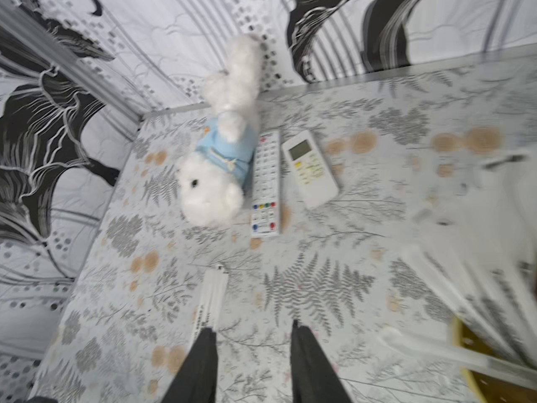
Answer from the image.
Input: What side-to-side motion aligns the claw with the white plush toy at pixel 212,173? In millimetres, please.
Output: left 70 millimetres
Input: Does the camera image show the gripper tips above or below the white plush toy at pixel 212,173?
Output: below
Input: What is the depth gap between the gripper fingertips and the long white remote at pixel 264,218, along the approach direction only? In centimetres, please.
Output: around 31.5 centimetres
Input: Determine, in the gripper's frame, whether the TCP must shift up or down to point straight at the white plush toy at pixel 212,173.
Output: down
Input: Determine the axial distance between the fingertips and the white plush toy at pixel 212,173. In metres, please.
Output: around 0.340 metres
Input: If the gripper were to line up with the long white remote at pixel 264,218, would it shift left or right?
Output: right
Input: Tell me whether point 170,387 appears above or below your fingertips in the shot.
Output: below
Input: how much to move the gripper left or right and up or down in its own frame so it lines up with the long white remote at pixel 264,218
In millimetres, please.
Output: right 14 millimetres, down 162 millimetres
